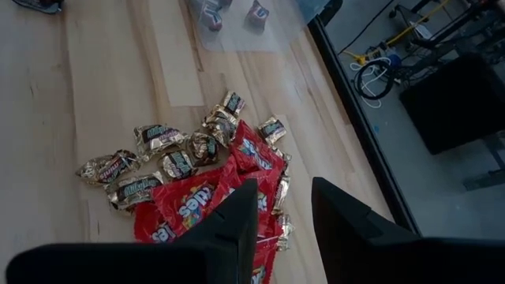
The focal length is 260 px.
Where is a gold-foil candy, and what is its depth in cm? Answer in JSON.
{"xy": [129, 192], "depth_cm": 22.6}
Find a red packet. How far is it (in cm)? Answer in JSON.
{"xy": [183, 197], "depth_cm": 22.7}
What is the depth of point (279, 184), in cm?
29.4
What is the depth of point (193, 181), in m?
0.24
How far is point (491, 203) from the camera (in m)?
2.26
